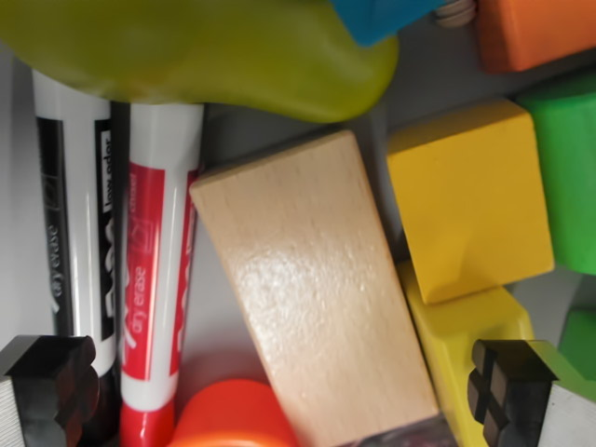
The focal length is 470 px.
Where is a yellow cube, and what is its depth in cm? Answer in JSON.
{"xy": [464, 169], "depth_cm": 10.9}
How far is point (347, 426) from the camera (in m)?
0.142
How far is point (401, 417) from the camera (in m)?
0.141
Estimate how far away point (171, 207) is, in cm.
12.8
